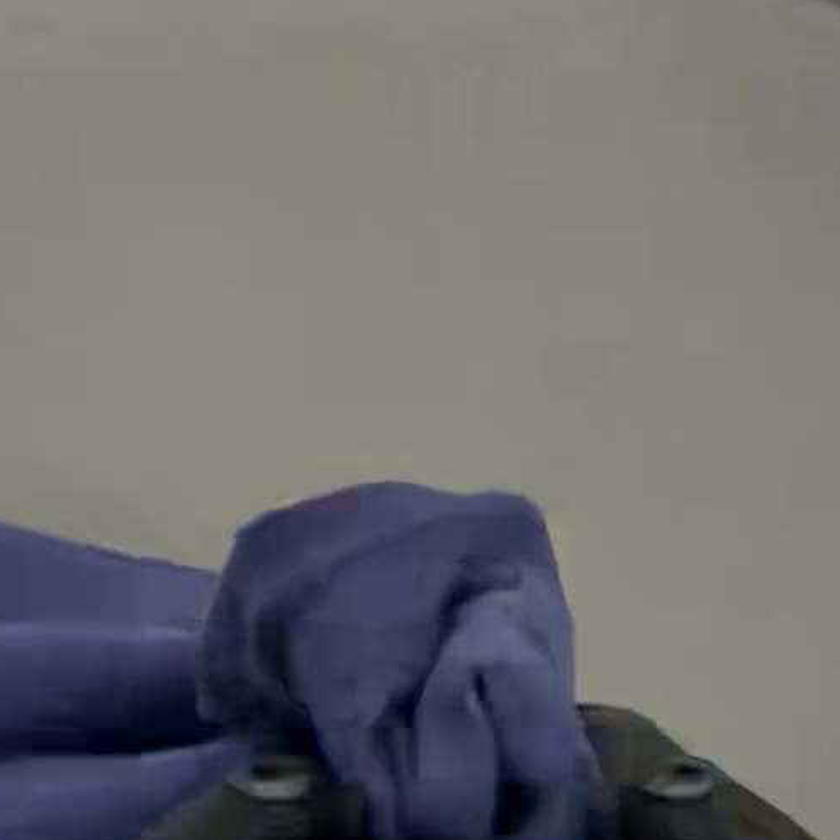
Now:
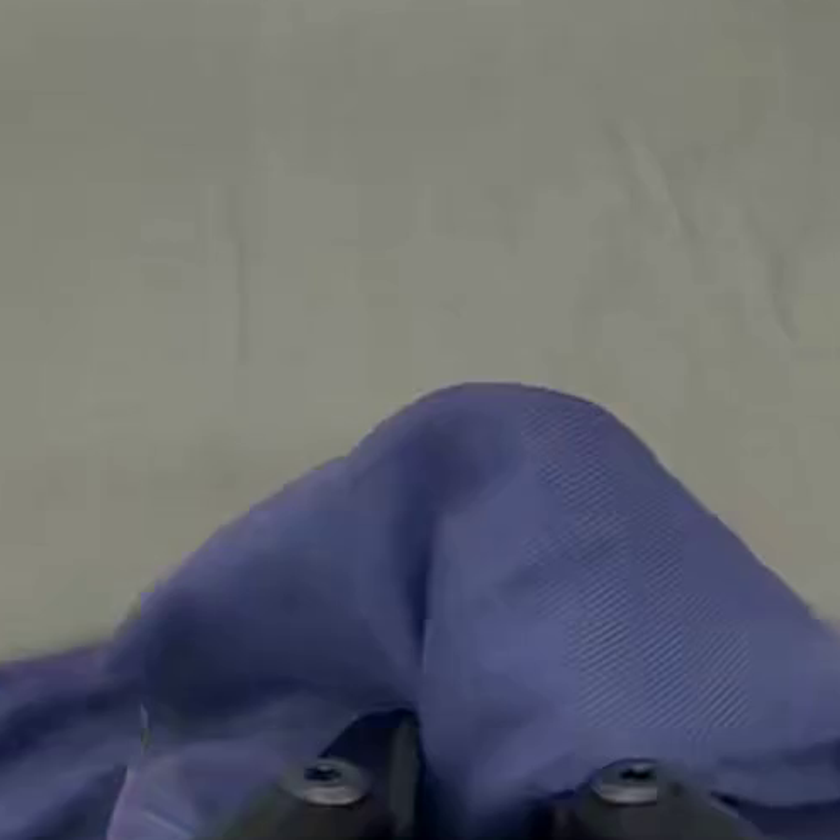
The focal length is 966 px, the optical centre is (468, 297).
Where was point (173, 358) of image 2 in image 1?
[283, 447]
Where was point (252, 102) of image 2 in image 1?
[356, 206]
